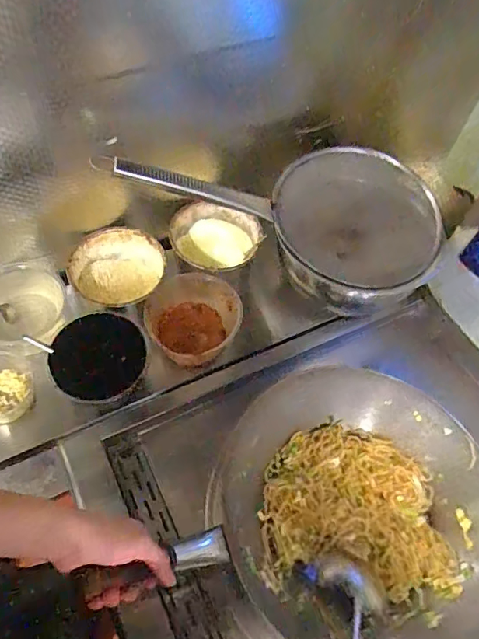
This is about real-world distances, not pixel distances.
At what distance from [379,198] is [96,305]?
0.561 meters

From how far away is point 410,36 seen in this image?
900 mm

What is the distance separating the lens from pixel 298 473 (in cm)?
76.2

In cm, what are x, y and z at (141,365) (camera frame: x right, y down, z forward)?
(-16.4, 7.6, 76.7)

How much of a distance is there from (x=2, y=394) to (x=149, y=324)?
0.933 feet

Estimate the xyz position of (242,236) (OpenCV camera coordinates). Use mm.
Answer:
(2, -173, 998)

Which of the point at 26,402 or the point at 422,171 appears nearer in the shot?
the point at 26,402

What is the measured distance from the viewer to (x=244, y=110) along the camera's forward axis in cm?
100.1

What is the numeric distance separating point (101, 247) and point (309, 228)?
0.413 m

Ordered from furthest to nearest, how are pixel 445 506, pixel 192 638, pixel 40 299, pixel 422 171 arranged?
pixel 422 171 > pixel 40 299 > pixel 445 506 > pixel 192 638

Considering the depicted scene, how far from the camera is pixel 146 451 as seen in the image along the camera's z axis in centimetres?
83.9

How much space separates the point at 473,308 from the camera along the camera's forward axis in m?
0.923

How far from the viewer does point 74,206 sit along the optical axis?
31.23 inches

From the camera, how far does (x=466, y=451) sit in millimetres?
768

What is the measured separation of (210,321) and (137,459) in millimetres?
282

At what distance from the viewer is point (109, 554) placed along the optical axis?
1.594ft

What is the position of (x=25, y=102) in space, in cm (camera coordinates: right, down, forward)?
(-32.7, -33.0, 69.2)

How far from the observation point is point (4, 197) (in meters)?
0.731

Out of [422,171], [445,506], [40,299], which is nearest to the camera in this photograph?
[445,506]

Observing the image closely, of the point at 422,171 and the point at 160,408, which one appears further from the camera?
the point at 422,171

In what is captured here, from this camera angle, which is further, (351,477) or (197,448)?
(197,448)

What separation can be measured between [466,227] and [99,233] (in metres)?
0.665

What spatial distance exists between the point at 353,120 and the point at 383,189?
23.3 cm
